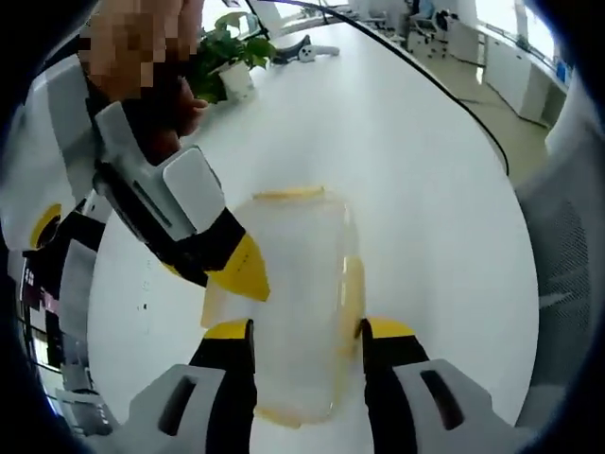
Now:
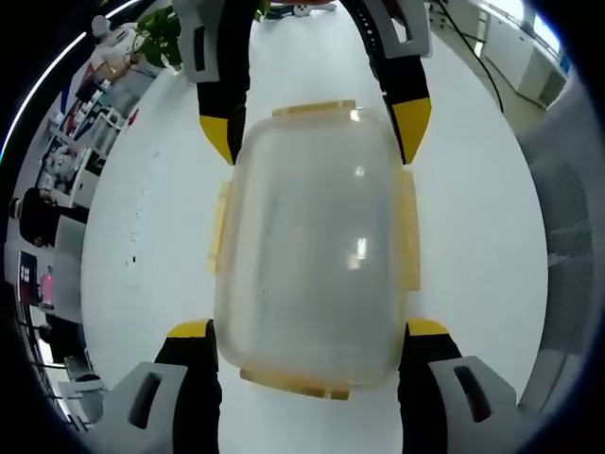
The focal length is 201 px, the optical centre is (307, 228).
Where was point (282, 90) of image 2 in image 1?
[282, 159]
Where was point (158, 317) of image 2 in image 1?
[167, 362]
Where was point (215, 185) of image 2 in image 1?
hidden
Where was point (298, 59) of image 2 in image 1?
[300, 119]
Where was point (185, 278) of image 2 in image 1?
[193, 336]
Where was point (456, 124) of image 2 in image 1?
[452, 195]
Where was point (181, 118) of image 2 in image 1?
hidden
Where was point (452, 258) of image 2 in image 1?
[431, 339]
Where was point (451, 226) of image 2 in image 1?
[434, 310]
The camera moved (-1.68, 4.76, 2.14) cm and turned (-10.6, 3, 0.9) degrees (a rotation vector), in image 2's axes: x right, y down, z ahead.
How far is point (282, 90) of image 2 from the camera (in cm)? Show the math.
In image 1: (282, 159)
Lens distortion: too large to triangulate
Depth by eye ≈ 24.2 cm
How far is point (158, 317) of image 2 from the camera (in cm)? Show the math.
In image 1: (167, 362)
Lens distortion: too large to triangulate
Depth by eye ≈ 20.1 cm
